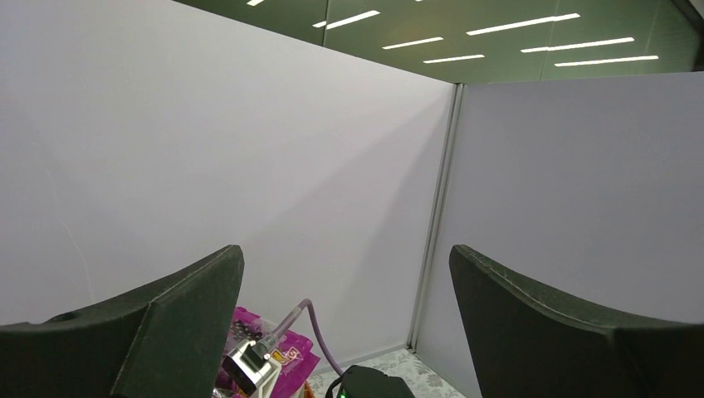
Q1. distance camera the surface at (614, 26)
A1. The depth is 2.496 metres.

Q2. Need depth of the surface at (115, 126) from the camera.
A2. The depth is 0.692 metres.

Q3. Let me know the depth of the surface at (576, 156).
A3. Maybe 0.883 metres.

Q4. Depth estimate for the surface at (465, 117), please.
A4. I'd estimate 1.163 metres.

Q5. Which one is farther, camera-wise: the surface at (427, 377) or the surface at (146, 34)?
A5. The farther one is the surface at (427, 377).

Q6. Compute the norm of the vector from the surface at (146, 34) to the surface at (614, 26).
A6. About 3.030 metres, straight-line.

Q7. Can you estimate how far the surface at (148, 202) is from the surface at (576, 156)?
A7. I get 1.007 metres.

